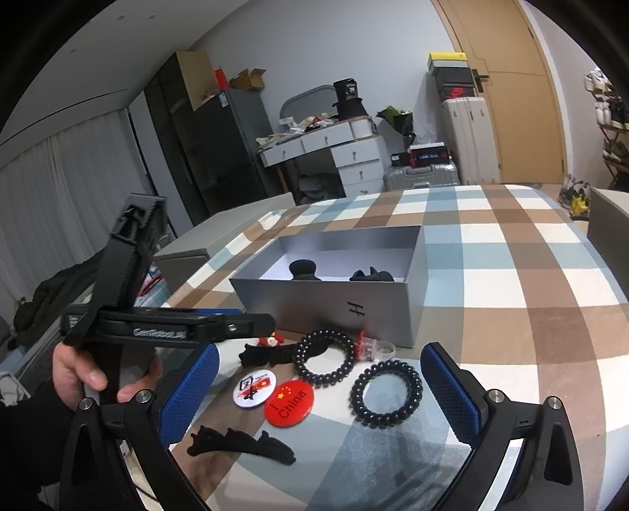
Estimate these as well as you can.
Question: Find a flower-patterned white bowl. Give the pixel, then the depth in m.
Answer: I can't tell, because I don't see any flower-patterned white bowl.

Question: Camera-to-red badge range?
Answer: Estimated at 0.161 m.

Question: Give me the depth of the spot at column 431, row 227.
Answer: Roughly 0.345 m from the viewpoint.

